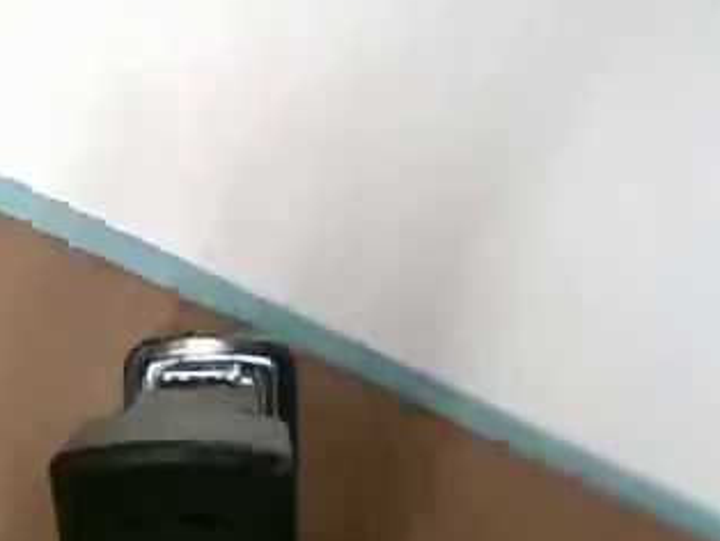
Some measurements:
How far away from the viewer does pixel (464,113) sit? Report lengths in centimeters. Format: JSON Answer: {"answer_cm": 25.9}
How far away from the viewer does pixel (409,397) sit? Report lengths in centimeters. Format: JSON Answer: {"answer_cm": 25.6}
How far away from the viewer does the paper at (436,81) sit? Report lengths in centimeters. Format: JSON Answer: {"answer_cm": 25.8}
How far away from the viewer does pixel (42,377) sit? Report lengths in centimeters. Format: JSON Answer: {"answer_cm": 23.7}
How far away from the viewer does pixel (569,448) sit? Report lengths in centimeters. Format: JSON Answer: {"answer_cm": 26.5}
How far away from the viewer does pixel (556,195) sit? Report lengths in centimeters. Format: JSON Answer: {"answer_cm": 26.4}
